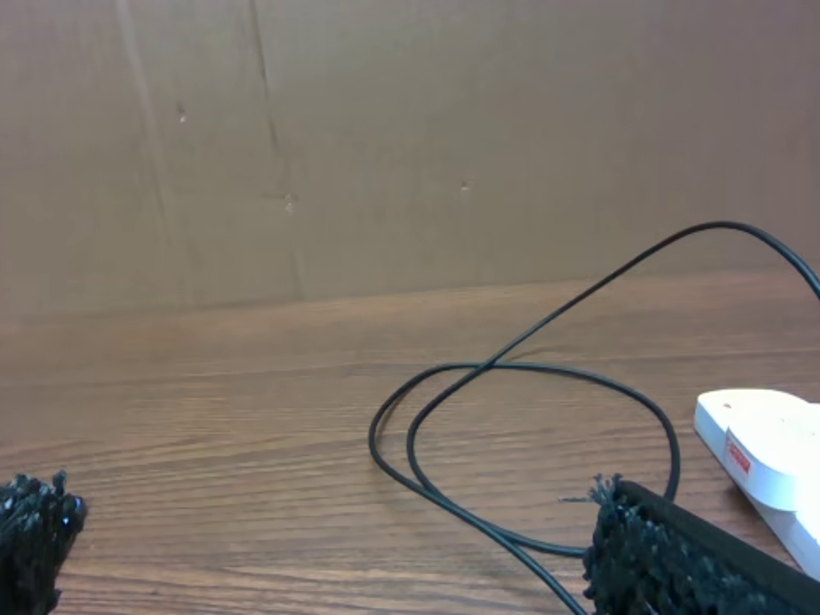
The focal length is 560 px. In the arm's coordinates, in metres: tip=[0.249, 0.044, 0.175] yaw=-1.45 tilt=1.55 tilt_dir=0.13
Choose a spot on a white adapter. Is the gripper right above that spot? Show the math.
White adapter: pixel (808, 472)
Going straight down, the gripper lands: below the image
Offset right in the image ≈ 0.203 m
Offset up in the image ≈ 0.130 m
Image right, in the arm's axes = (cos(yaw), sin(yaw)) = (cos(-1.45), sin(-1.45)) = (0.121, -0.993)
Image up, in the arm's axes = (-sin(yaw), cos(yaw)) = (0.993, 0.121)
Move = offset right × image right + offset up × image up = 0.203 × (0.121, -0.993) + 0.130 × (0.993, 0.121) = (0.154, -0.186) m
Target = tip + move = (0.249, 0.044) + (0.154, -0.186) = (0.403, -0.142) m
Distance to move = √(0.154² + (-0.186)²) = 0.241 m
Lined up (within 0.02 m)? 0.241 ≥ 0.02, so no
